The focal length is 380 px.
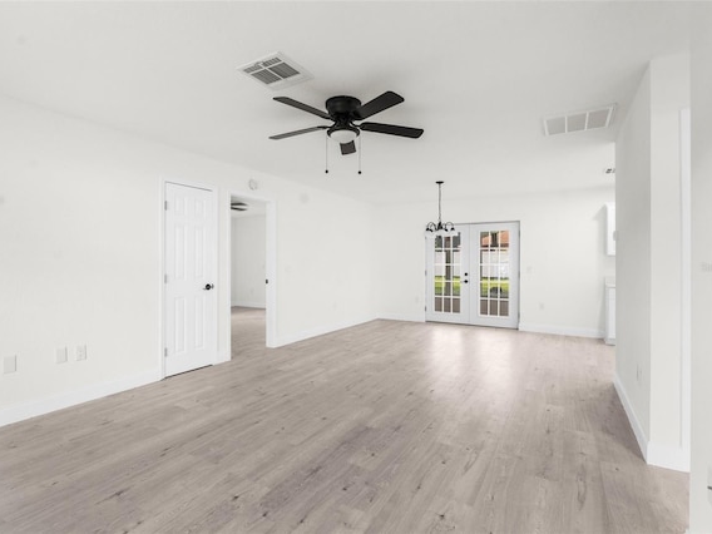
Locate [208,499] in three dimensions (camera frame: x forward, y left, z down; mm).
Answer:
(2054, 811, 1278)

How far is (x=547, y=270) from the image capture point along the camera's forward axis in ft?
23.6

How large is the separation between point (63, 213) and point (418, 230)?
646 cm

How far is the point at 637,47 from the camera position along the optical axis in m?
2.36

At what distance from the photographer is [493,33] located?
7.30ft

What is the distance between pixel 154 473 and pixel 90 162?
288 cm

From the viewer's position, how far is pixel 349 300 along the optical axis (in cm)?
783

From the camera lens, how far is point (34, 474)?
90.0 inches

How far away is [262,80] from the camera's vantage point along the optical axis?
271cm

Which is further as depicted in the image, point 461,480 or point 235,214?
point 235,214

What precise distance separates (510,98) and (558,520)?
2.90m

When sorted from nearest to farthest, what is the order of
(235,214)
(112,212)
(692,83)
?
1. (692,83)
2. (112,212)
3. (235,214)

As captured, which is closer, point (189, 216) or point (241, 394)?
point (241, 394)

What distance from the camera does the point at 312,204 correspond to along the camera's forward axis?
670 cm

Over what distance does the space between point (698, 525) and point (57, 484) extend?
3.23 meters

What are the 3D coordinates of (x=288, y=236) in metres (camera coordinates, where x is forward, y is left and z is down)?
(6.14, 1.10, -0.50)

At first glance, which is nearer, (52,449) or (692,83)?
(692,83)

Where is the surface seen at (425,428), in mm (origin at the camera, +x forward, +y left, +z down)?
(2991, -544, 1266)

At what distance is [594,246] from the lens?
6.80 meters

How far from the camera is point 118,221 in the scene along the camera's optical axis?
374cm

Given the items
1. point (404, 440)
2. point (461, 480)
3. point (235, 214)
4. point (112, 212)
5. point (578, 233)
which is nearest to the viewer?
point (461, 480)

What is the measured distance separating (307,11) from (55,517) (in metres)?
2.95

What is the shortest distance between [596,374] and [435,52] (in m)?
4.09
